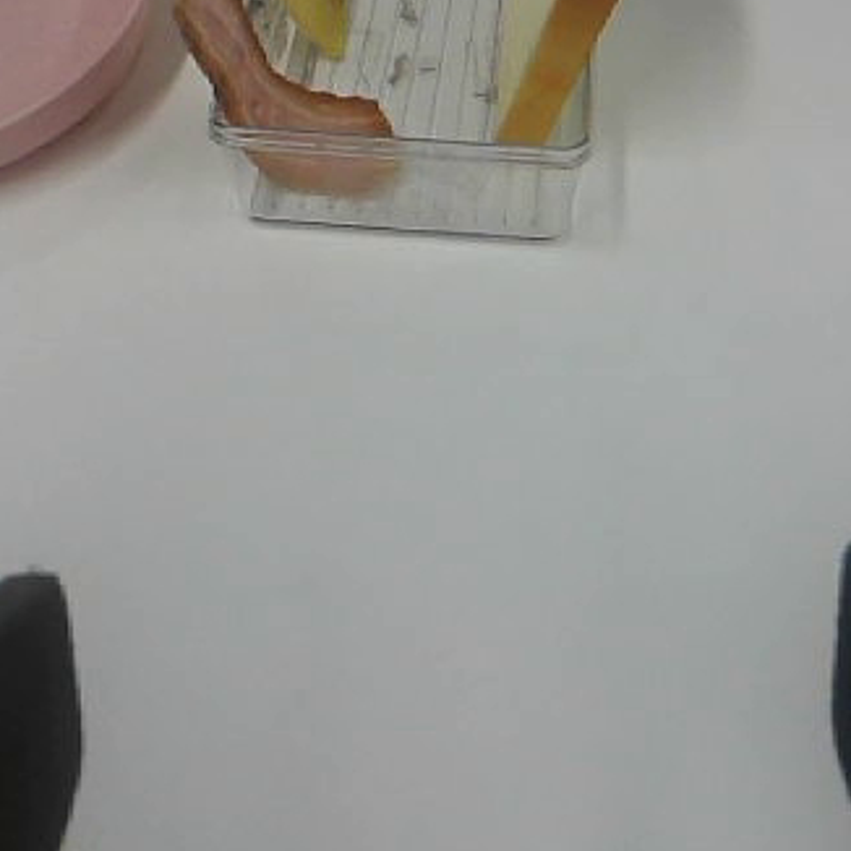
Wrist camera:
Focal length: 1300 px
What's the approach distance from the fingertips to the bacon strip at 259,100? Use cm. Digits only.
35.2

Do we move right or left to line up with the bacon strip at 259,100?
left

